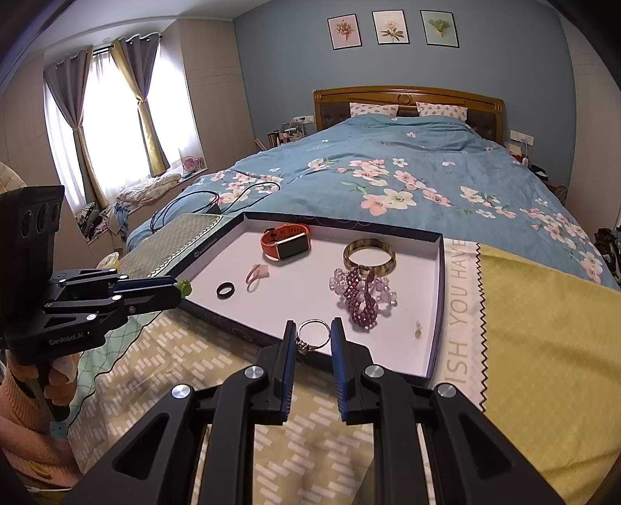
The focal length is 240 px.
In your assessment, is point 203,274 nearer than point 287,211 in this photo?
Yes

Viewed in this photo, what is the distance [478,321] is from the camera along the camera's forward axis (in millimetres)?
185

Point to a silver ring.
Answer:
[313, 335]

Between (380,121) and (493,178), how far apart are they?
3.801ft

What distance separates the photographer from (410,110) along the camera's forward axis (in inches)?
61.70

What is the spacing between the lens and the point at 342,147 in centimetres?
94.6

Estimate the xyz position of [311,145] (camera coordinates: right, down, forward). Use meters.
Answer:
(0.000, -0.729, 1.273)

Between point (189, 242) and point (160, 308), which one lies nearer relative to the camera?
point (160, 308)

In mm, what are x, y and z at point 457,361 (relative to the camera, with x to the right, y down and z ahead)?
(122, 77, 161)

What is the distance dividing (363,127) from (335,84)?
0.79 meters

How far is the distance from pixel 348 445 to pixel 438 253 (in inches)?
8.99

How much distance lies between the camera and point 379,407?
65 mm

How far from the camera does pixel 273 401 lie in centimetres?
7.0

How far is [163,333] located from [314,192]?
0.48m

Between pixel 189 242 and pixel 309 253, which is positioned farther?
pixel 189 242

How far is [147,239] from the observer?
435 millimetres

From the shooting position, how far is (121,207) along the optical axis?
1548 mm

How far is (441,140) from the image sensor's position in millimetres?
1224
